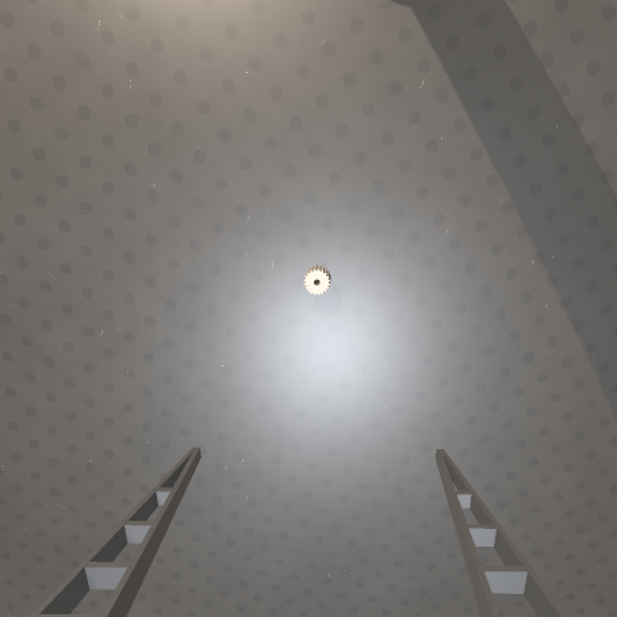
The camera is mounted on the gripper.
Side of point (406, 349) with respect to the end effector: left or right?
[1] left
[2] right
2
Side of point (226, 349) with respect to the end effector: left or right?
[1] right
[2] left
2
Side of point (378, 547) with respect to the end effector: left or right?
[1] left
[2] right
2
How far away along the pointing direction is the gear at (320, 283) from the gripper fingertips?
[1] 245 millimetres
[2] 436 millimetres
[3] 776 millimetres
1
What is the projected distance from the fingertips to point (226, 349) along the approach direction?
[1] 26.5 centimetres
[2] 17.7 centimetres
1
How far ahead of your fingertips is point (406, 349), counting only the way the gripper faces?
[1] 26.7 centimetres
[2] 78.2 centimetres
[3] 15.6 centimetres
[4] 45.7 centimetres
1
